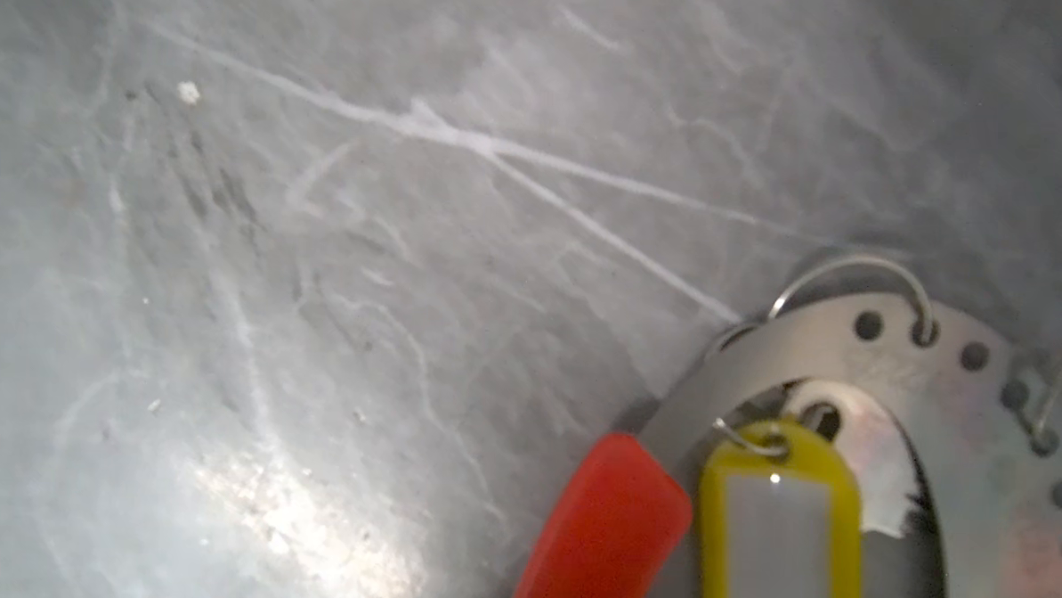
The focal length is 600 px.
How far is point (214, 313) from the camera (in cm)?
9.3
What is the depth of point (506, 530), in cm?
9.5
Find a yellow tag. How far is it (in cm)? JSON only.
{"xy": [777, 509], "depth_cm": 8.9}
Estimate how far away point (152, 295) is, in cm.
9.3
